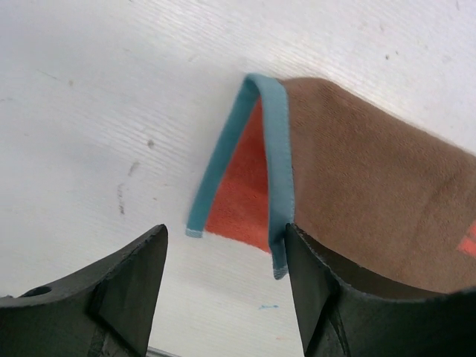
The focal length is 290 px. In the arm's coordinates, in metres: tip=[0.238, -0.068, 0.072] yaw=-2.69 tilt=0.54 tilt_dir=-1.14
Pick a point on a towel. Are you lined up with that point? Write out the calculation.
Towel: pixel (309, 156)
Going straight down, the gripper lands at: (229, 188)
Gap right in the picture ~ 0.055 m
Gap up in the picture ~ 0.024 m
Picture right, in the arm's axes = (cos(yaw), sin(yaw)) = (cos(-2.69), sin(-2.69)) = (-0.900, -0.436)
Picture up, in the arm's axes = (-sin(yaw), cos(yaw)) = (0.436, -0.900)
Move = gap right * picture right + gap up * picture up = 0.055 * (-0.900, -0.436) + 0.024 * (0.436, -0.900) = (-0.039, -0.046) m
Target = tip + move = (0.238, -0.068) + (-0.039, -0.046) = (0.199, -0.114) m
Length of the move = sqrt((-0.039)**2 + (-0.046)**2) = 0.060 m
Lined up (within 0.02 m)? 0.060 >= 0.02, so no
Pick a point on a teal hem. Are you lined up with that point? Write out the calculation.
Teal hem: pixel (256, 85)
Going straight down, the gripper lands at: (229, 188)
Gap right in the picture ~ 0.017 m
Gap up in the picture ~ 0.070 m
Picture right, in the arm's axes = (cos(yaw), sin(yaw)) = (cos(-2.69), sin(-2.69)) = (-0.900, -0.436)
Picture up, in the arm's axes = (-sin(yaw), cos(yaw)) = (0.436, -0.900)
Move = gap right * picture right + gap up * picture up = 0.017 * (-0.900, -0.436) + 0.070 * (0.436, -0.900) = (0.015, -0.070) m
Target = tip + move = (0.238, -0.068) + (0.015, -0.070) = (0.253, -0.138) m
Length of the move = sqrt(0.015**2 + (-0.070)**2) = 0.072 m
Lined up (within 0.02 m)? 0.072 >= 0.02, so no
